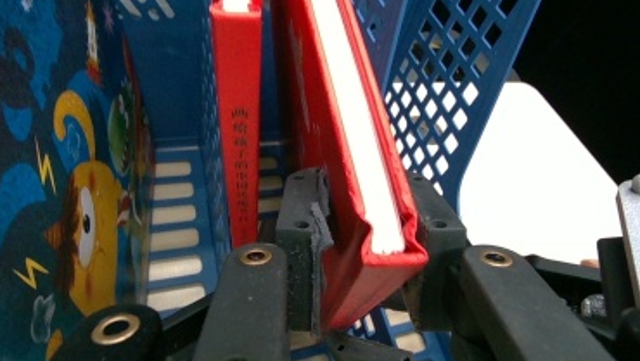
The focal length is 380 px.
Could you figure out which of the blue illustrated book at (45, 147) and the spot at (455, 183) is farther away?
The spot at (455, 183)
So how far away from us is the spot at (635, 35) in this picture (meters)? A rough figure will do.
1.09 m
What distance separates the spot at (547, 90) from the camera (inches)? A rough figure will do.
55 in
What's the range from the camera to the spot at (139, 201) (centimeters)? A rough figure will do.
27 cm
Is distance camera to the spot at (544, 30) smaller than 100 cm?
No
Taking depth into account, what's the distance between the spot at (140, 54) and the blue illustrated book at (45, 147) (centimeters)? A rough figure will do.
16 cm
